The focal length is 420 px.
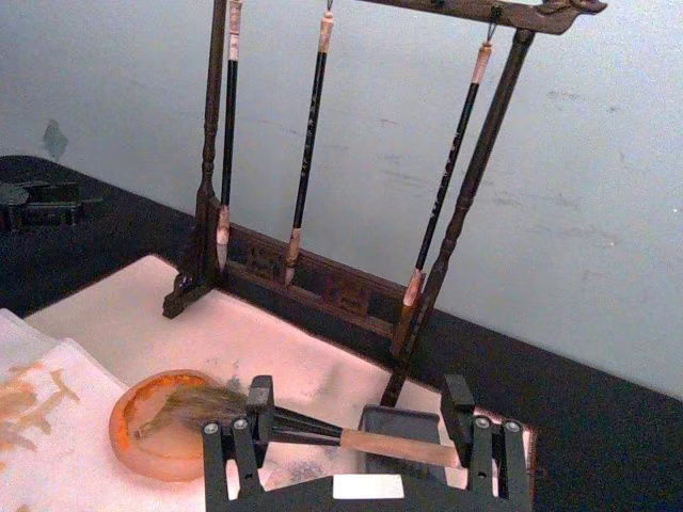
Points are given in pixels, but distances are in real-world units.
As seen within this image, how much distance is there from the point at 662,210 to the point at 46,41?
2.897 ft

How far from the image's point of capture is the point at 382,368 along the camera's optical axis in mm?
443

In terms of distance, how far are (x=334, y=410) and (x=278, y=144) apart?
356 mm

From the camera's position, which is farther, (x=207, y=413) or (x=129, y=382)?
(x=129, y=382)

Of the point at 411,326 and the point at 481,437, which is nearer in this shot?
the point at 481,437

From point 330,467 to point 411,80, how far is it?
0.40m

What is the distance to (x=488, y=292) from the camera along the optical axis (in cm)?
53.2

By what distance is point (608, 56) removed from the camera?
391 millimetres

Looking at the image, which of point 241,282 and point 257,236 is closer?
point 257,236

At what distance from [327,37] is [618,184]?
1.080 feet

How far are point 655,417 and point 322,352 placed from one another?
363 mm

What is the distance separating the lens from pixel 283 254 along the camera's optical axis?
0.42 m

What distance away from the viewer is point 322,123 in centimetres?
53.4

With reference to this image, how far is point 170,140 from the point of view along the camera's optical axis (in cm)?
64.5

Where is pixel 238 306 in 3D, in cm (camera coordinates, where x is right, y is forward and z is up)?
(-11.9, 49.6, -5.9)

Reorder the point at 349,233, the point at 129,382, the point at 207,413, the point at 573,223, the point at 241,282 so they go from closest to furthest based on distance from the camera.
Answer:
the point at 207,413, the point at 129,382, the point at 573,223, the point at 241,282, the point at 349,233

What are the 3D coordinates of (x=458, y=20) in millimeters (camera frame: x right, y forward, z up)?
(122, 427, 242)

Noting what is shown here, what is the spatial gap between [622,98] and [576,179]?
8.5 cm

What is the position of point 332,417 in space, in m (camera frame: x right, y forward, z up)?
(-0.006, 0.379, -0.146)

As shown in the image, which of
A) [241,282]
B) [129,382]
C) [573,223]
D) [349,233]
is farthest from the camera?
[349,233]

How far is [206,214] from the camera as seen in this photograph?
0.44 m

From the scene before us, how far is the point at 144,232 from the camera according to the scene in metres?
0.61

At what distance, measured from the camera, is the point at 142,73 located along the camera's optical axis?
2.022ft
